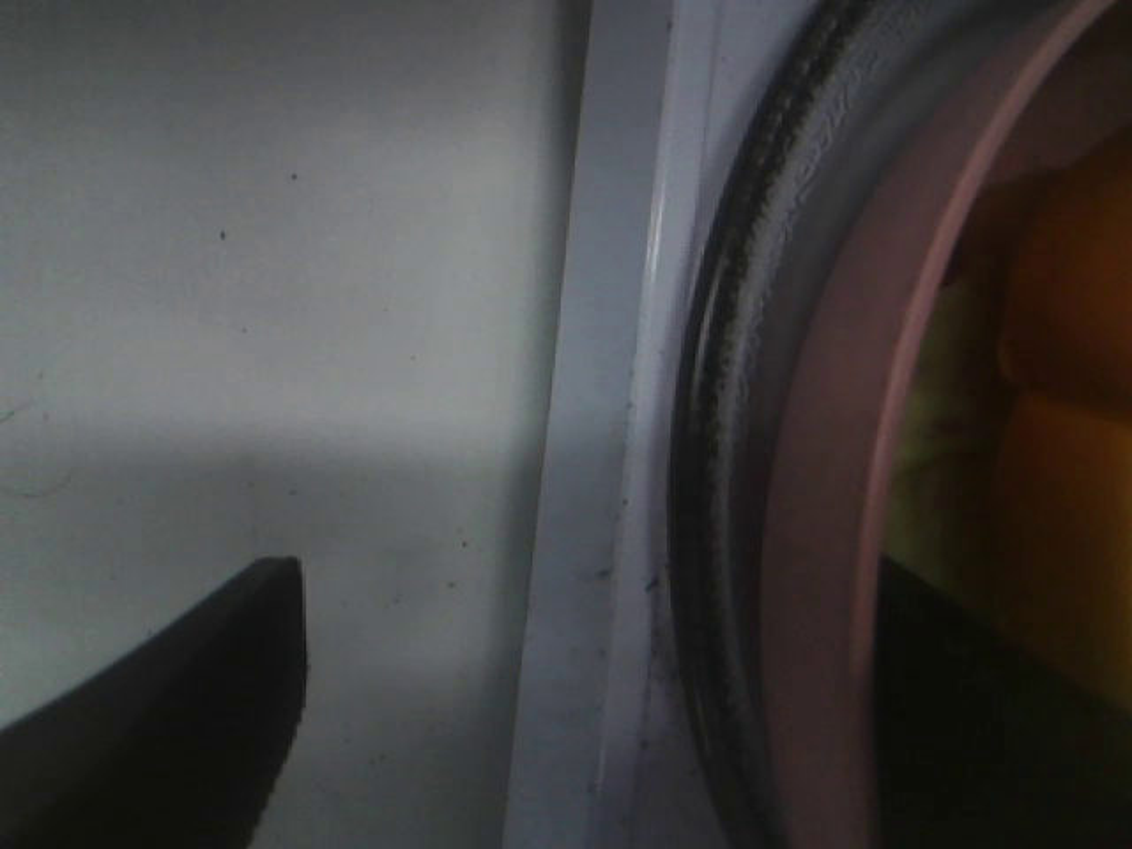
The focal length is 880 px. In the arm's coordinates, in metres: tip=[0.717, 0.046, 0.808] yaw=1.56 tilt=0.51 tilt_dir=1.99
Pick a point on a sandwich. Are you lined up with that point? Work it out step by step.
Sandwich: at (1063, 354)
Where the gripper would land: (419, 503)
Gap right in the picture ≈ 0.070 m
Gap up in the picture ≈ 0.036 m
Picture right, in the arm's axes = (cos(yaw), sin(yaw)) = (cos(1.56), sin(1.56)) = (0.011, 1.000)
Picture up, in the arm's axes = (-sin(yaw), cos(yaw)) = (-1.000, 0.011)
Move = gap right · picture right + gap up · picture up = 0.070 · (0.011, 1.000) + 0.036 · (-1.000, 0.011) = (-0.035, 0.070) m
Goal = tip + move = (0.717, 0.046) + (-0.035, 0.070) = (0.682, 0.116) m
Length of the move = √((-0.035)² + 0.070²) = 0.078 m
Lined up (within 0.02 m)? 0.078 ≥ 0.02, so no
